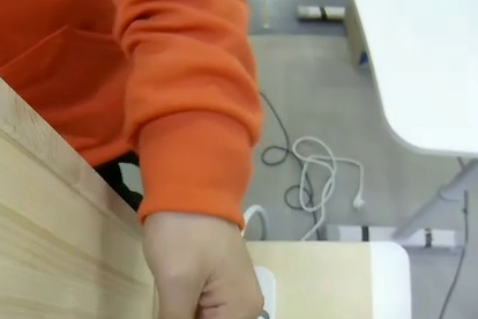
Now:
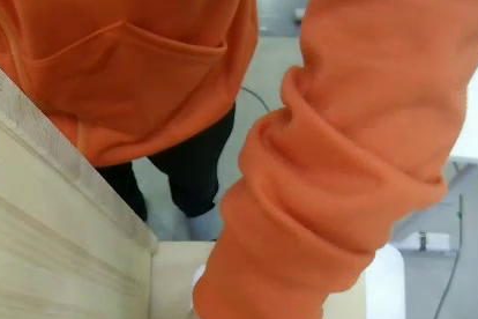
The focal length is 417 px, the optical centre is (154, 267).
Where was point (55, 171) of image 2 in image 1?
[55, 175]
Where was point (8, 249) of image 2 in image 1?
[7, 255]
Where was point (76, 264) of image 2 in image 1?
[78, 268]
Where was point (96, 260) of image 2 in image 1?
[98, 264]
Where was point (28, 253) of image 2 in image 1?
[28, 259]
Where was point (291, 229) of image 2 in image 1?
moved
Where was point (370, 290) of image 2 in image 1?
[375, 290]
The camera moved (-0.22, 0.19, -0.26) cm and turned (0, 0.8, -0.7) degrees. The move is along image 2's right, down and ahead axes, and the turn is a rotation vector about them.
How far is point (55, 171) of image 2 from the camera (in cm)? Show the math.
Match in image 1: (55, 175)
Lens distortion: small
Corrected for the turn = (55, 175) rotated by (0, -0.8, 0.7) degrees = (50, 173)
Disparity in x = 50 − 55 = -5 px, too small to triangulate
Depth by eye ≈ 20.1 cm
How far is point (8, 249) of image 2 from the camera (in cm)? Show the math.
Match in image 1: (7, 255)
Lens distortion: too large to triangulate
Depth by eye ≈ 16.5 cm
